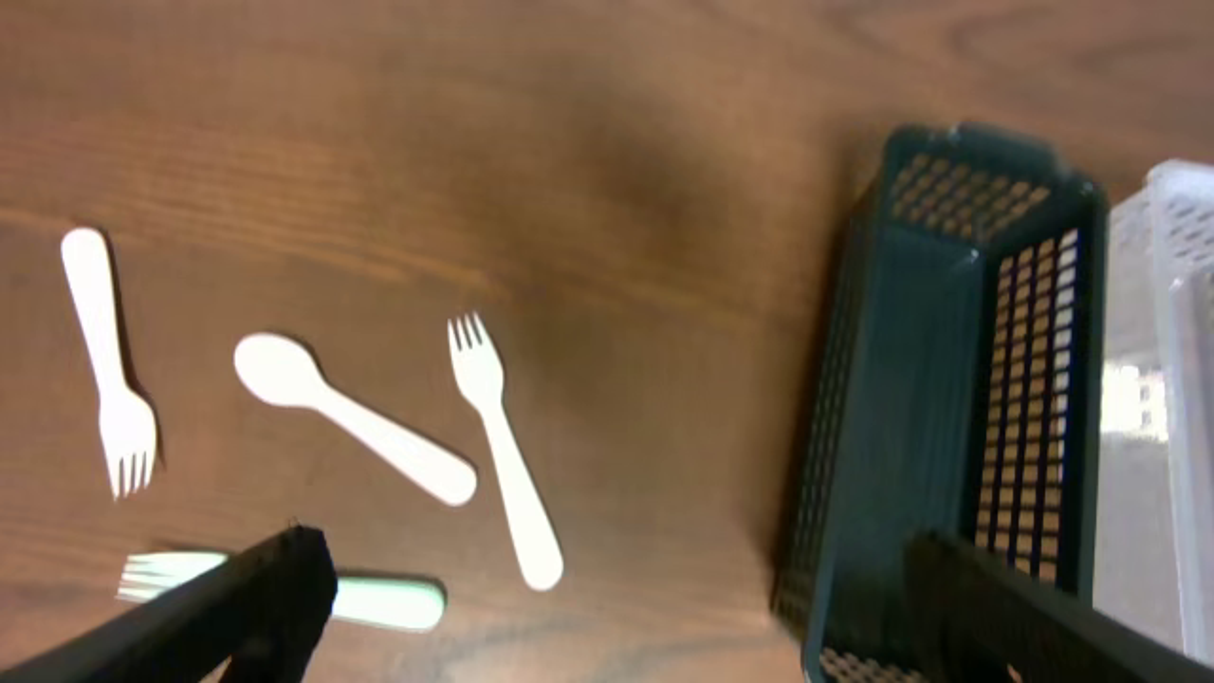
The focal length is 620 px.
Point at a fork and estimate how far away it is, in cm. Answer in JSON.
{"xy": [475, 353], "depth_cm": 36.3}
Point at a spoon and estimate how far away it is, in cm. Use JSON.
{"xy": [275, 367], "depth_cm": 35.2}
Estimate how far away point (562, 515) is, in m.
0.350
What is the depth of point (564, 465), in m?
0.356
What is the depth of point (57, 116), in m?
0.377
